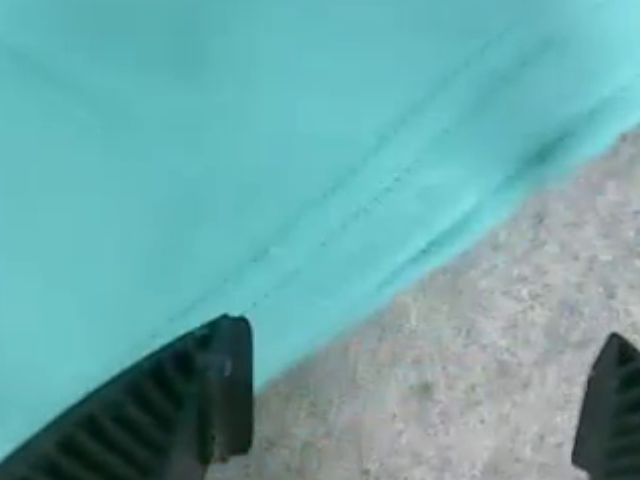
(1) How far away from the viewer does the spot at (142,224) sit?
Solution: 163 millimeters.
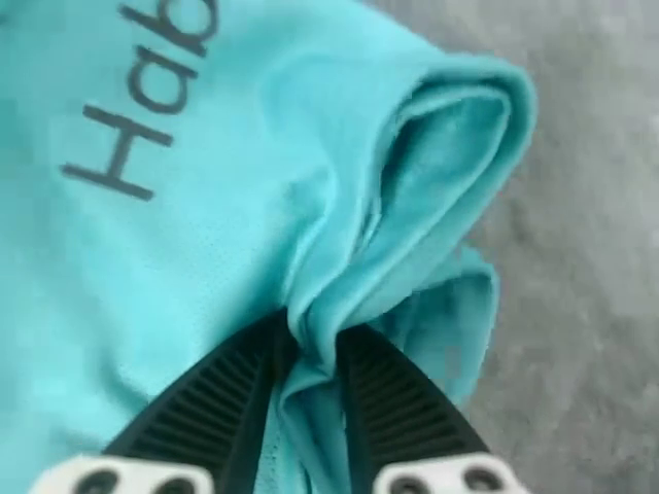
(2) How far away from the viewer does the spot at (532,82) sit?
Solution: 142 millimeters.
